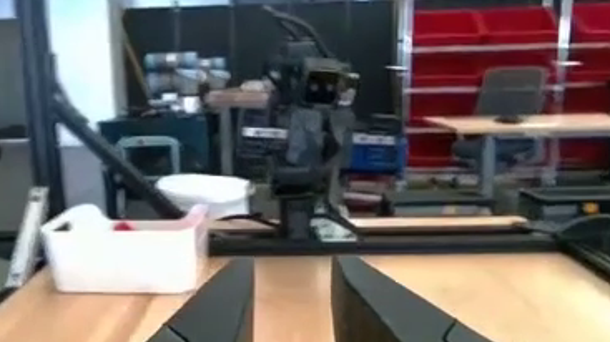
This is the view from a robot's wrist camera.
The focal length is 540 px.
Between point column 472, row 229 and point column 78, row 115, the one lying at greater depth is point column 472, row 229.
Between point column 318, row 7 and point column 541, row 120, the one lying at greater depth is point column 318, row 7.
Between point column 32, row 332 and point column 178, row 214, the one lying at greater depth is point column 178, row 214.
